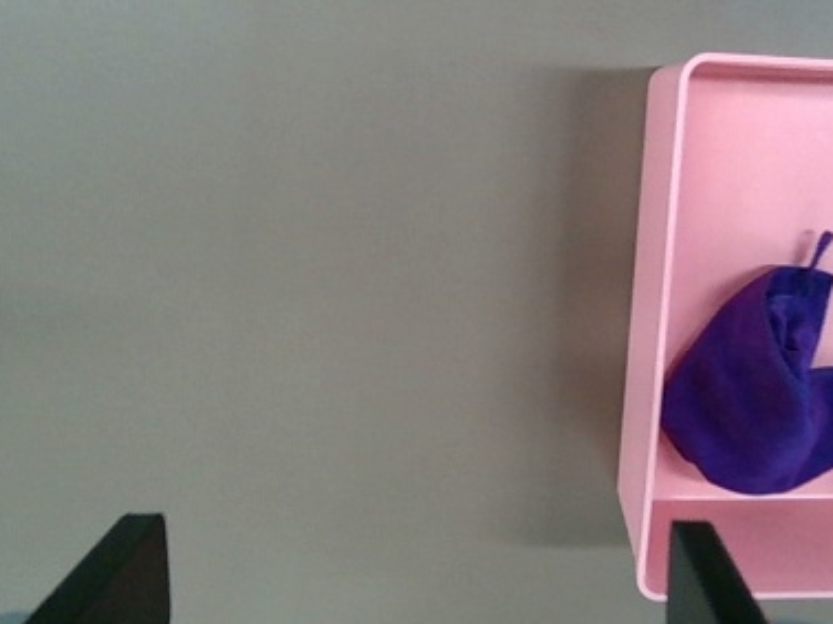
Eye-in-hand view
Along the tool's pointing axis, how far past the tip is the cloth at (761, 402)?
355 mm in the pointing direction.
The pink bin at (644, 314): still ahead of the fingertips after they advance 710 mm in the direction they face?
no
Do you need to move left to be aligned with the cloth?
no
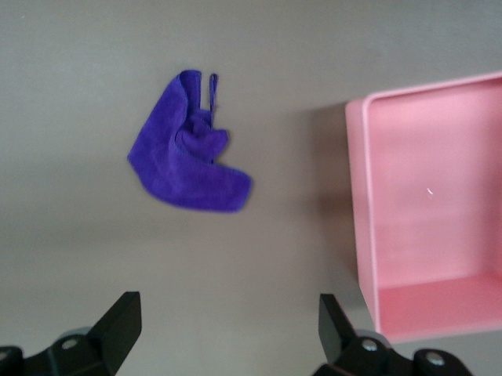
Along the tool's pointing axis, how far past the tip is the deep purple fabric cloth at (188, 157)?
229 mm in the pointing direction.
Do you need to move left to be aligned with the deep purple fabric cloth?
yes
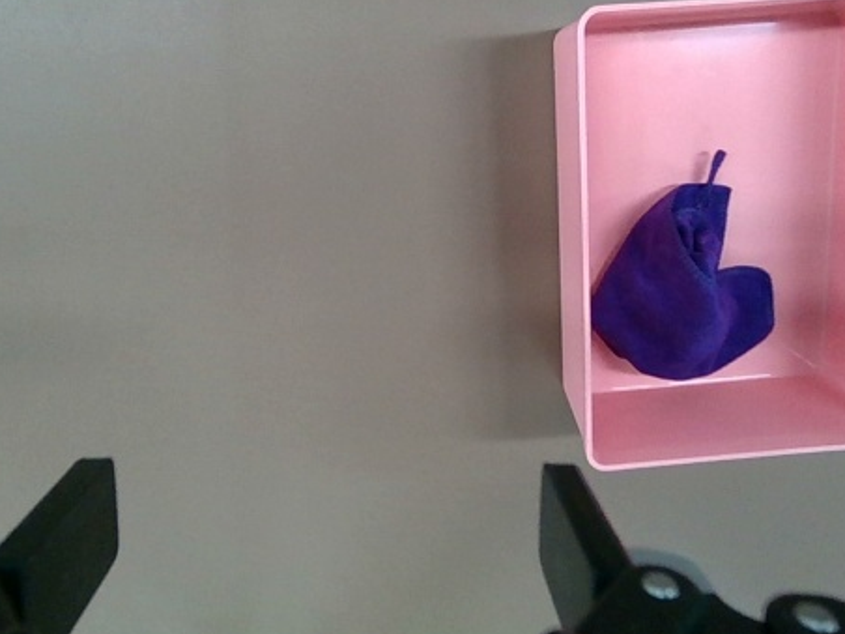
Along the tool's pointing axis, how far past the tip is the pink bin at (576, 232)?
345 mm in the pointing direction.
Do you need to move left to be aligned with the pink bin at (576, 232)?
no
